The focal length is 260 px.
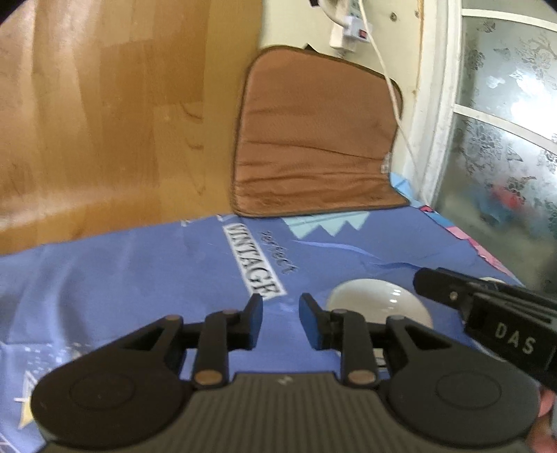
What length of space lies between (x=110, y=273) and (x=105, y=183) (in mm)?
198

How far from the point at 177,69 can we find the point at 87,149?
0.662 feet

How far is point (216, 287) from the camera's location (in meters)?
0.272

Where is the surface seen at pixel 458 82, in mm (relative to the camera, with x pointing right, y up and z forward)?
(418, 376, 434)

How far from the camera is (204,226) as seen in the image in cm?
38.6

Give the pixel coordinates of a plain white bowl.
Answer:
(379, 307)

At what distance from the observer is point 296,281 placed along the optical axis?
28.8 centimetres

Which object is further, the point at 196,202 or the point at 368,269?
the point at 196,202

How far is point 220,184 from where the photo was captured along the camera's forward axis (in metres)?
0.457

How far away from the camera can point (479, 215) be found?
19.31 inches

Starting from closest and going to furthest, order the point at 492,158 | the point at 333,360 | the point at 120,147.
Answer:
the point at 333,360 < the point at 120,147 < the point at 492,158

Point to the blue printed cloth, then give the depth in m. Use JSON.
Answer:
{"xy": [139, 279], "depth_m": 0.270}

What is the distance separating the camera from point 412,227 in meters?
0.414

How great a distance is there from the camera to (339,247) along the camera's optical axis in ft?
1.144

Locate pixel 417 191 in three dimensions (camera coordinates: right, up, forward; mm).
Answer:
(358, 127, 629)

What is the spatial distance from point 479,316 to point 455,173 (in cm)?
59.4

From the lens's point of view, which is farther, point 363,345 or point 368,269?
point 368,269

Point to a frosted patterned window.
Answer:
(505, 139)

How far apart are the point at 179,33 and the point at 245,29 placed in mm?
110

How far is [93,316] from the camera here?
8.27 inches
